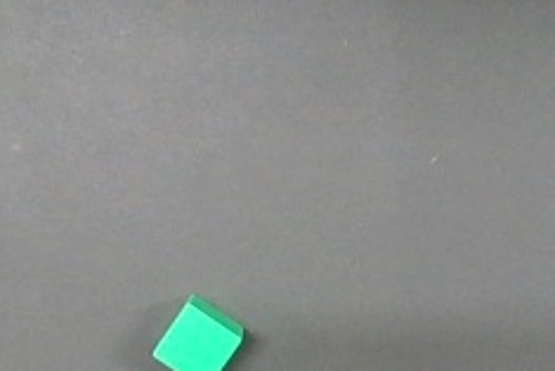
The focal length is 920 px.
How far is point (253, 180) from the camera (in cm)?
51.1
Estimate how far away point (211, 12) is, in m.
0.499
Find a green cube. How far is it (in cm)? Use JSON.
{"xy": [201, 339], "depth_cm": 50.5}
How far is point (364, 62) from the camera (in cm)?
50.2
